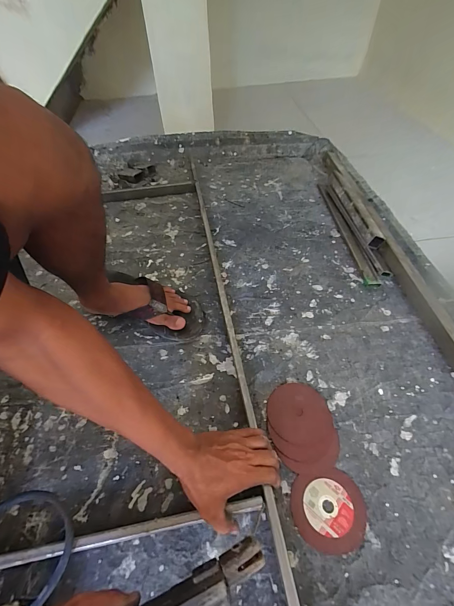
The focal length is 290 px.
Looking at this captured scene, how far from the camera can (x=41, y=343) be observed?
0.881 feet

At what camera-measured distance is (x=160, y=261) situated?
0.75m

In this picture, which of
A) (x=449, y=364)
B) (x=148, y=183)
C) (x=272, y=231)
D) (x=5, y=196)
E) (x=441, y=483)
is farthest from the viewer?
(x=148, y=183)

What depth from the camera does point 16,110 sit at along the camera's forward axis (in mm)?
209

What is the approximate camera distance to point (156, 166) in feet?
3.51

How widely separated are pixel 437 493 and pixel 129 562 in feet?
1.46

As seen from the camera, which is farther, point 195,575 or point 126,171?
point 126,171

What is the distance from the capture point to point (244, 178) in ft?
3.39

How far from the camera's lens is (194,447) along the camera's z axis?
38.7cm

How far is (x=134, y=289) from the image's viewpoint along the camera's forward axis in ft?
2.04

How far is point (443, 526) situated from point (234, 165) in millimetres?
1106

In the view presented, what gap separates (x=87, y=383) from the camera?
0.30m

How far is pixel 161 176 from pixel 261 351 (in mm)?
794

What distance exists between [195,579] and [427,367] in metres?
0.51

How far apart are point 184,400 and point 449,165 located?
4.519 ft

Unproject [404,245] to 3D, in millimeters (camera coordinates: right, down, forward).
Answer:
(476, -154, 780)

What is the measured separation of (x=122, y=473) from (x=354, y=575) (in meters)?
0.35

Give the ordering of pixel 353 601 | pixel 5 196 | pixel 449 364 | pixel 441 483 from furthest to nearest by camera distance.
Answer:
1. pixel 449 364
2. pixel 441 483
3. pixel 353 601
4. pixel 5 196

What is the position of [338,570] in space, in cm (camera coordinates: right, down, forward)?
(14.4, 34.6, 37.7)

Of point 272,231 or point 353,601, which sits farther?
point 272,231

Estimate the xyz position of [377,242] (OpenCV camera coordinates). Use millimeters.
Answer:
(380, -153, 734)

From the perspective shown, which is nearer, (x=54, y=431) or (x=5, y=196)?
(x=5, y=196)

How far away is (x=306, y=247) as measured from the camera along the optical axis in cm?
77.7
